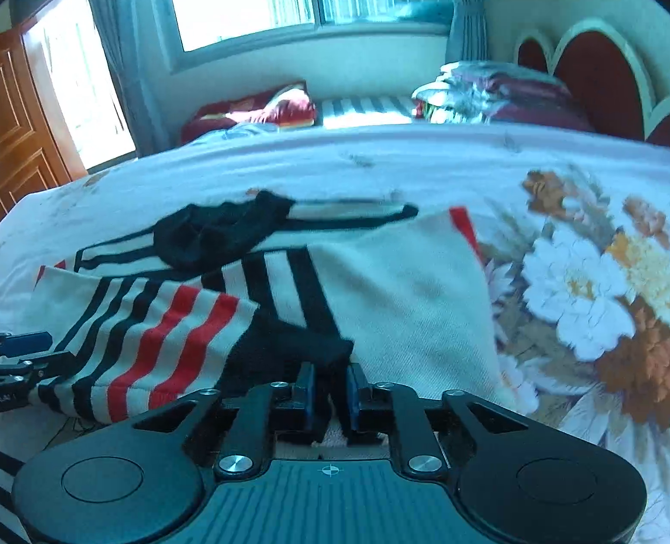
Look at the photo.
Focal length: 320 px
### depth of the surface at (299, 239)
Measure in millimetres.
294

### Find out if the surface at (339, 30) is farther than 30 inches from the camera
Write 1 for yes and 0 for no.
1

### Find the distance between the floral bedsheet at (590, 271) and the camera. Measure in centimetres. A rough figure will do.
23

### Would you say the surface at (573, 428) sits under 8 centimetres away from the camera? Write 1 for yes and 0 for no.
0

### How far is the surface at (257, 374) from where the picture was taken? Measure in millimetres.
185

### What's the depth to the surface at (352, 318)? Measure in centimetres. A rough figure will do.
22

